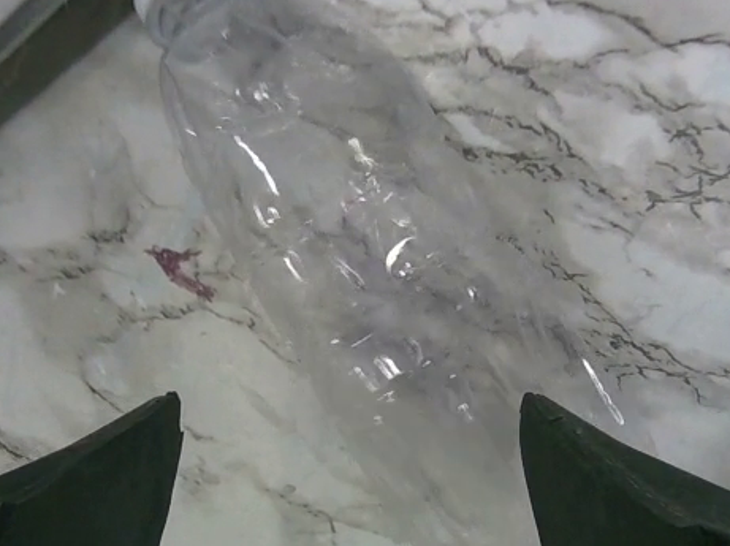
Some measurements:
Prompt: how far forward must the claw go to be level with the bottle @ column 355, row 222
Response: roughly 73 millimeters

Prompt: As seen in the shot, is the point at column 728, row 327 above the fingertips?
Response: yes

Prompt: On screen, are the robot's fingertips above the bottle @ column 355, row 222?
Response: no

